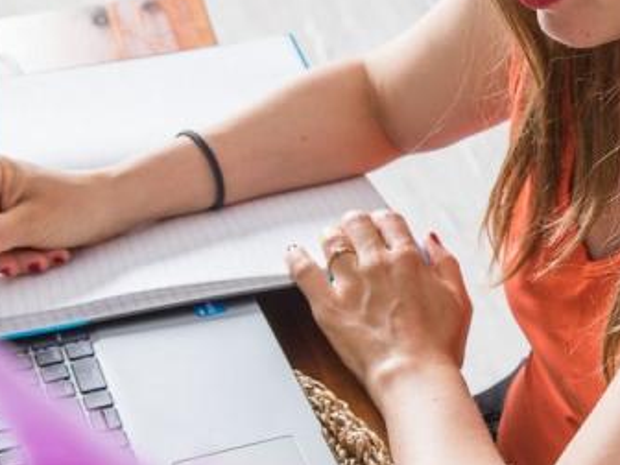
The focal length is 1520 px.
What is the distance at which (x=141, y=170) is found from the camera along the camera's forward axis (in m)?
1.22

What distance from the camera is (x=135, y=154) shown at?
4.22 ft

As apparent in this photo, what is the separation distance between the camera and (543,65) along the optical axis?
3.77 ft

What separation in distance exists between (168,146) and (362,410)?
1.06 ft

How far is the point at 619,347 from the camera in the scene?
3.11ft

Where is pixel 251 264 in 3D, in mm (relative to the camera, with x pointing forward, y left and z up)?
(1147, 43, -24)

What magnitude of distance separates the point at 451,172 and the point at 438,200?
90 millimetres

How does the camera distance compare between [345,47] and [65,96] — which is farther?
[345,47]

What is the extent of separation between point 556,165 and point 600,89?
0.22 feet

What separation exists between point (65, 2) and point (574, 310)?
2517 millimetres

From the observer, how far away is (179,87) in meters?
1.40

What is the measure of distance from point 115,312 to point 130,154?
0.25 meters

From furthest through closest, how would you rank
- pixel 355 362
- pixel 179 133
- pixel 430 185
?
pixel 430 185 > pixel 179 133 > pixel 355 362

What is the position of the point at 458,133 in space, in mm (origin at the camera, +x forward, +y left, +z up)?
(1365, -133, 89)

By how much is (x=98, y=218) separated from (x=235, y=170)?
0.40 feet

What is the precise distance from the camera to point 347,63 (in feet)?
4.43

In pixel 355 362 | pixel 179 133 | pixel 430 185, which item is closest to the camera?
pixel 355 362

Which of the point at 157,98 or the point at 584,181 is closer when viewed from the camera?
the point at 584,181

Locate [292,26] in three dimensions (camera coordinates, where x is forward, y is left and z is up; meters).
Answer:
(3.21, 0.03, 0.43)

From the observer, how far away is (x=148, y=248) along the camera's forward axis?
1182 millimetres

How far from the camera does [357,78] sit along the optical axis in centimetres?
135

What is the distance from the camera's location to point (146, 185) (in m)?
1.21
